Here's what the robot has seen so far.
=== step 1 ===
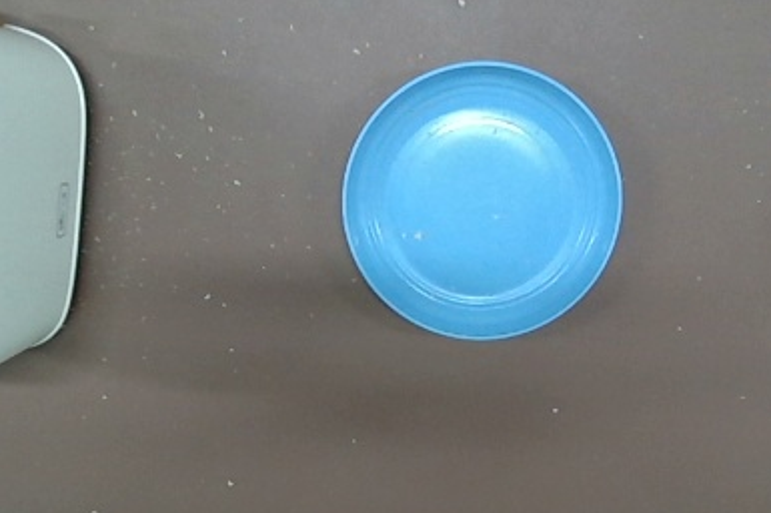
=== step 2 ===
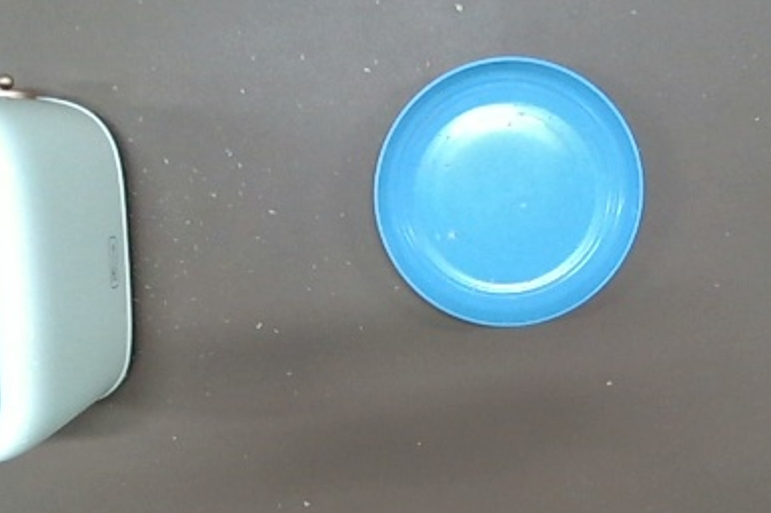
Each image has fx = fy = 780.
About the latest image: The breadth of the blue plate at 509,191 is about 20.1 centimeters.
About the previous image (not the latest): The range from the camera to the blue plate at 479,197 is 56.9 centimeters.
